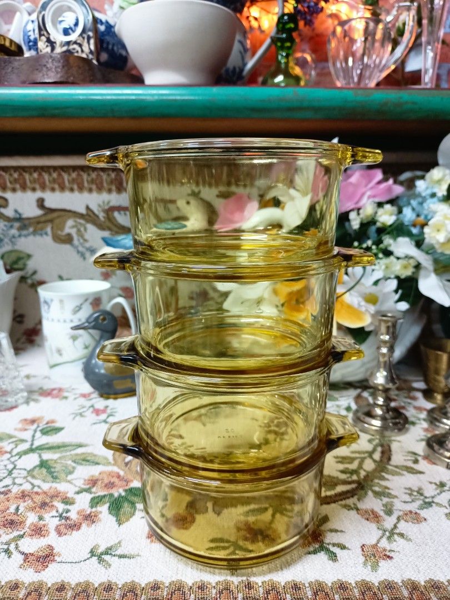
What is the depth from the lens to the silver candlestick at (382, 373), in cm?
55.4
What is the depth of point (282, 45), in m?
0.667
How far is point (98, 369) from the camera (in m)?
0.621
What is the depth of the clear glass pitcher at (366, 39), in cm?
65.5
